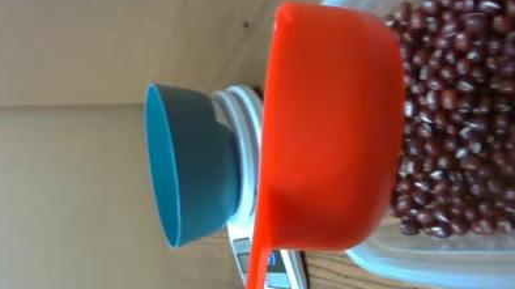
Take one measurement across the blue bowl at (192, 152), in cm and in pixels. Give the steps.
True span: about 13.9 cm
Edges: (183, 88), (204, 236)
Span in the image = sqrt((204 - 183)^2 + (236 - 88)^2) = 149 px
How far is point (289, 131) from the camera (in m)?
0.087
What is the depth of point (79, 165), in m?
1.121
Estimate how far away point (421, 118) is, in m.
0.173
